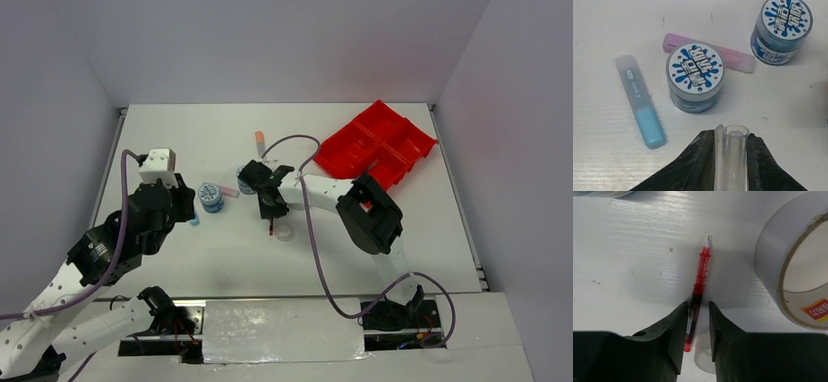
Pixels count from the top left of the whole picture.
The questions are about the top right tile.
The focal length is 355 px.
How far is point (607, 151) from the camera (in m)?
0.405
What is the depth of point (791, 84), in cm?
46.6
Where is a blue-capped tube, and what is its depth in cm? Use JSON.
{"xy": [641, 104], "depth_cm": 41.2}
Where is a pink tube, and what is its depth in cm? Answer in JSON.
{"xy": [732, 59], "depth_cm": 45.1}
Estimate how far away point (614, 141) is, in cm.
40.9
